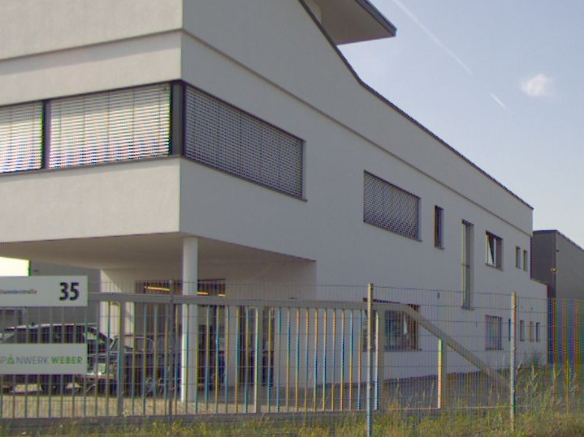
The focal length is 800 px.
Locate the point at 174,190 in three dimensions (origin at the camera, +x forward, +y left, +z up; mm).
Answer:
(17037, 2355, 517)

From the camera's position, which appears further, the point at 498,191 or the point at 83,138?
the point at 498,191

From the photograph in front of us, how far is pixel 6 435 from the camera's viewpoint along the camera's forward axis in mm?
10171

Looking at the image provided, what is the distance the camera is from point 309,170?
22399 millimetres

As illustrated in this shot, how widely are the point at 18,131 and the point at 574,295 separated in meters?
13.1

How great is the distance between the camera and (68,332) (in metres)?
11.4

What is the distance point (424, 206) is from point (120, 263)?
37.8 ft

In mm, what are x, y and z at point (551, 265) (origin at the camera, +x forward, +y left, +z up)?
(49428, -16509, -2807)

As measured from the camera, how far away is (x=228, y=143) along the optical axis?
19.3 metres

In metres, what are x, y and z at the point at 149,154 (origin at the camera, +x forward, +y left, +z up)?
(17.35, 2.88, 1.23)

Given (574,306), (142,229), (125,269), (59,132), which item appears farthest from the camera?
(125,269)

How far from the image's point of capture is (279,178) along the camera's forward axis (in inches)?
835

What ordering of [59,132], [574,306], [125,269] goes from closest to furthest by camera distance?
[574,306] < [59,132] < [125,269]

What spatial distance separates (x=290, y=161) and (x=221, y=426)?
11.4m

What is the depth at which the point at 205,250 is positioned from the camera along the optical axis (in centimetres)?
2142

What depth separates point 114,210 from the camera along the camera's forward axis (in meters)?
17.7

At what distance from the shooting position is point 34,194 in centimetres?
1891

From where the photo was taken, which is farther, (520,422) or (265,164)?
(265,164)

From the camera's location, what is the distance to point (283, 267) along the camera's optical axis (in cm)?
2258

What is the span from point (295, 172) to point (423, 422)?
11655 mm

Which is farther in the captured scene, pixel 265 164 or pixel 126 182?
pixel 265 164

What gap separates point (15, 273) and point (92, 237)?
8.74 meters

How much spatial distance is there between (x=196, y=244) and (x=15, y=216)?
4.00 metres
